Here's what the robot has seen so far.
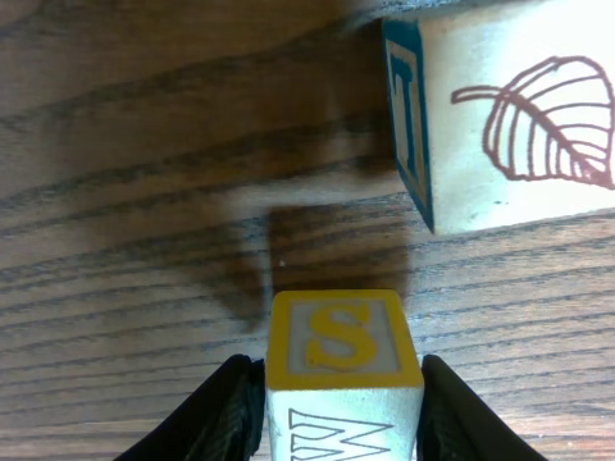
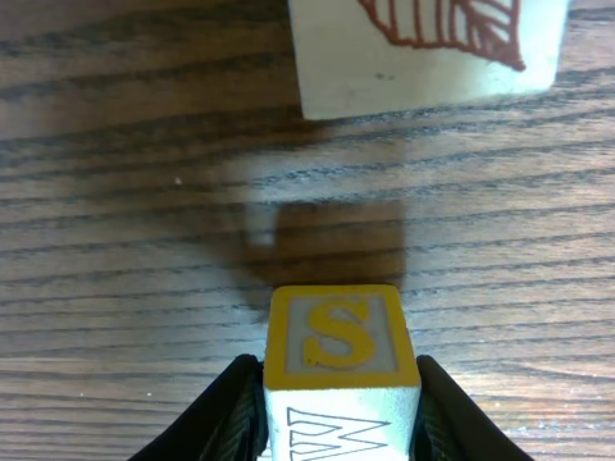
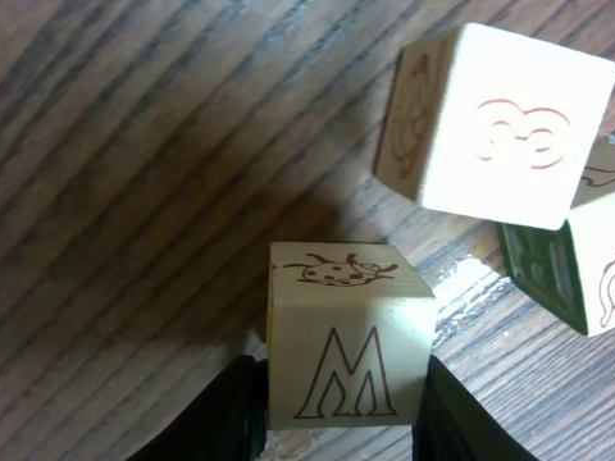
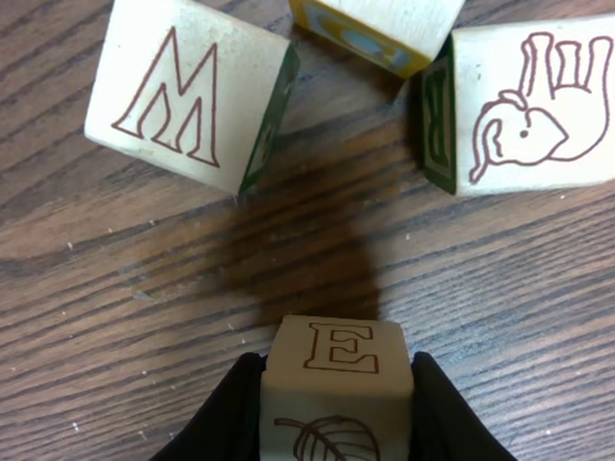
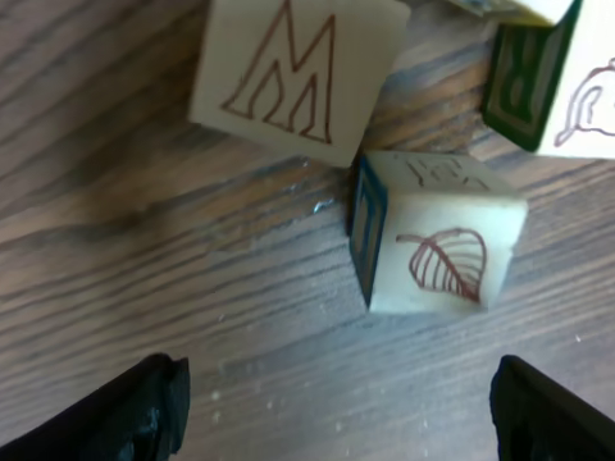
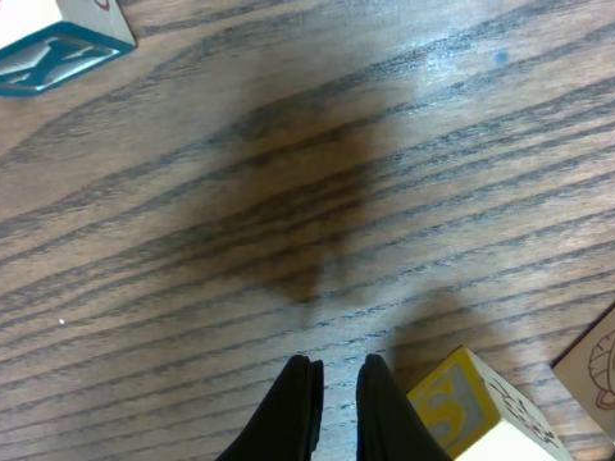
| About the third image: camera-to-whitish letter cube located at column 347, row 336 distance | 3.0 inches |
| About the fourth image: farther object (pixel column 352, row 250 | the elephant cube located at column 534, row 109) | pixel column 352, row 250 |
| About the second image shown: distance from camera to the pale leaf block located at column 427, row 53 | 1.8 inches |
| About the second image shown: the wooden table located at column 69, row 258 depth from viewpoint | 3.8 inches |
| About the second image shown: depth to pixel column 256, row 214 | 3.6 inches |
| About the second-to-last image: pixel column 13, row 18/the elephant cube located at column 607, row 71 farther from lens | pixel column 13, row 18 |
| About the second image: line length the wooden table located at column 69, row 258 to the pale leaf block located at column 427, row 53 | 3.5 inches |
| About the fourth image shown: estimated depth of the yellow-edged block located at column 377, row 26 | 2.7 inches |
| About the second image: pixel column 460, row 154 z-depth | 3.3 inches |
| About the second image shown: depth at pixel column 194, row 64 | 2.9 inches |
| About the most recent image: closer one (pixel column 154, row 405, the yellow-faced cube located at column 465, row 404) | the yellow-faced cube located at column 465, row 404 |
